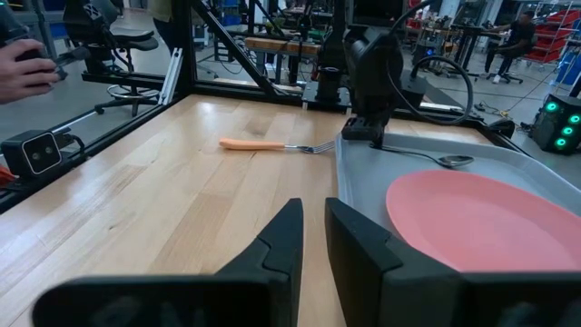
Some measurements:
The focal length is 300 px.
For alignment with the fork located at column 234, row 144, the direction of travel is left.
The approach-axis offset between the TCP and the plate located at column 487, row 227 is 21 cm.
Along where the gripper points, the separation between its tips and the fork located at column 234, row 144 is 36 cm.
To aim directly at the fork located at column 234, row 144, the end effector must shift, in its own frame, down.
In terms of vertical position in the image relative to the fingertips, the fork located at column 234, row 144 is further up.
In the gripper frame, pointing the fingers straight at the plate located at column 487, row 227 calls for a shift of 22 cm to the right and 14 cm down.
